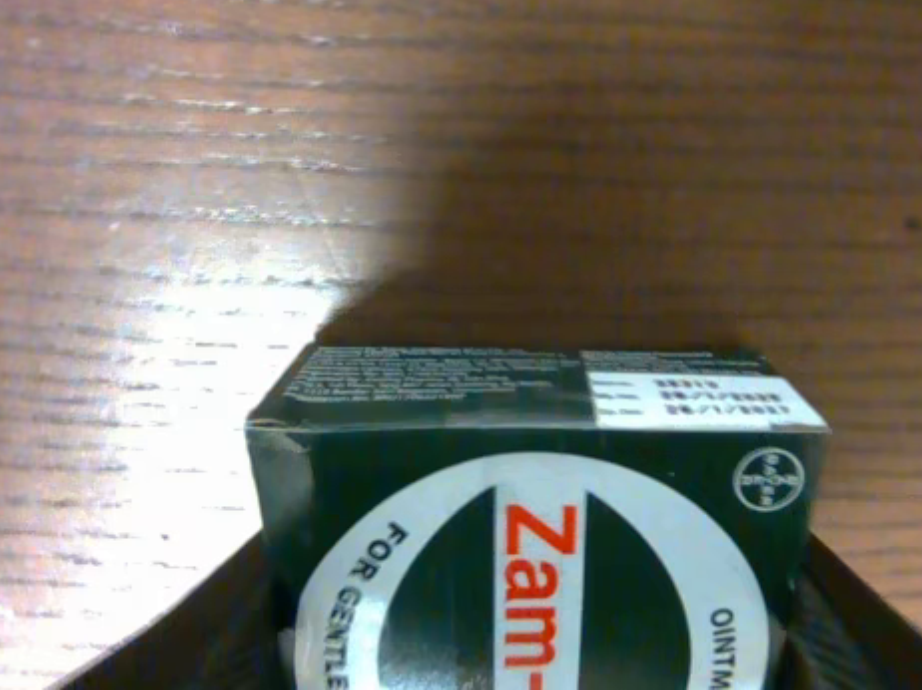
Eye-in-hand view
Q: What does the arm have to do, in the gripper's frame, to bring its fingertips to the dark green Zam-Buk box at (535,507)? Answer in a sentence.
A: The move is 0 mm to the left, 28 mm up and 21 mm back.
